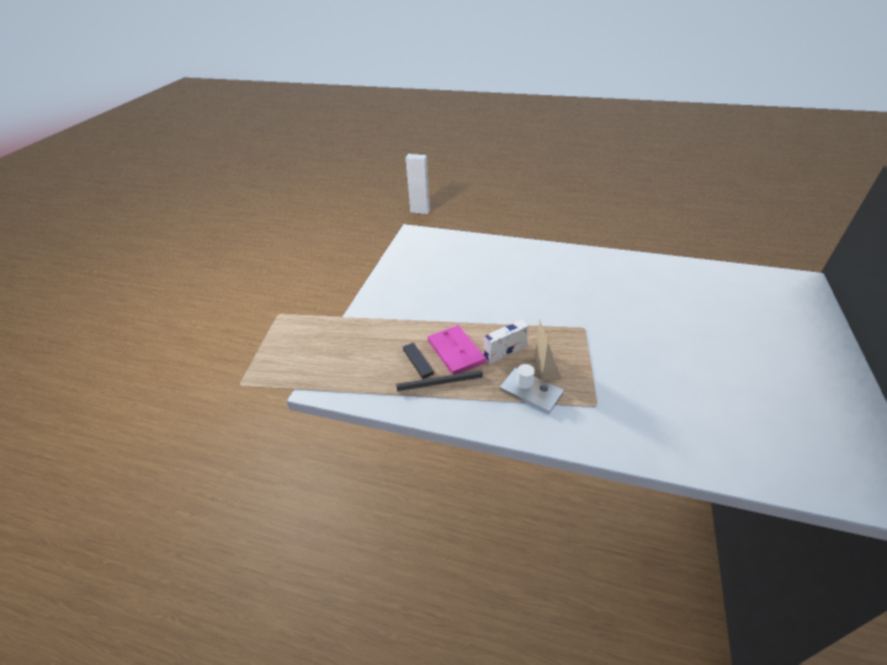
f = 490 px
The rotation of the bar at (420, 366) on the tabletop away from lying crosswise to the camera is 62°.
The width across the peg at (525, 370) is 29 millimetres.
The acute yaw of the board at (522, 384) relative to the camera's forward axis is 53°.
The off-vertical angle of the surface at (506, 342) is 1°.
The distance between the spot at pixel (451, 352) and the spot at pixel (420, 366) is 68 millimetres.
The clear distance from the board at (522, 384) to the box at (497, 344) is 41 millimetres.
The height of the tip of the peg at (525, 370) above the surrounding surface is 34 millimetres.
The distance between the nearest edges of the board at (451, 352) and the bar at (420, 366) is 30 millimetres.
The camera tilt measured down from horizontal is 42°.
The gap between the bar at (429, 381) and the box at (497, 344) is 32 millimetres.
